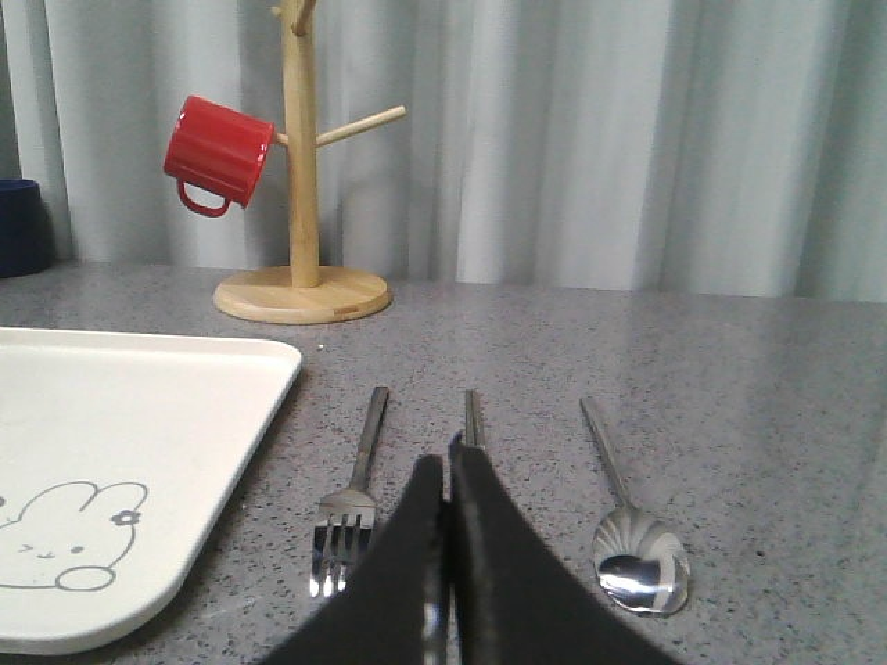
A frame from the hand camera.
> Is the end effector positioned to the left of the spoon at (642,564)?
yep
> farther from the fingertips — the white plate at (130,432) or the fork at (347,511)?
the white plate
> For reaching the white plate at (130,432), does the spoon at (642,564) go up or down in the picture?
up
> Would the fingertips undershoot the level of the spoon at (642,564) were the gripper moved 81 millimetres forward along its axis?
yep
